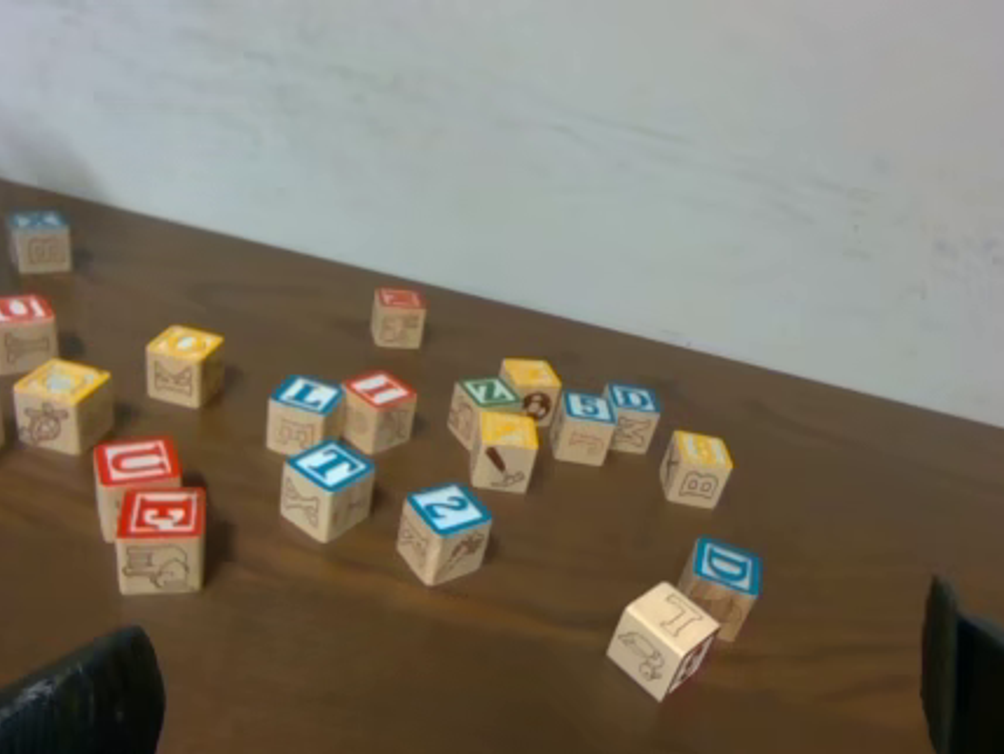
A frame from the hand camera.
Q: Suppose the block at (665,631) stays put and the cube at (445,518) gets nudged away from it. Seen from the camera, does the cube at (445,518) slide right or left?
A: left
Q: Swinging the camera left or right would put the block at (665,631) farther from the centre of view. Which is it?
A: left
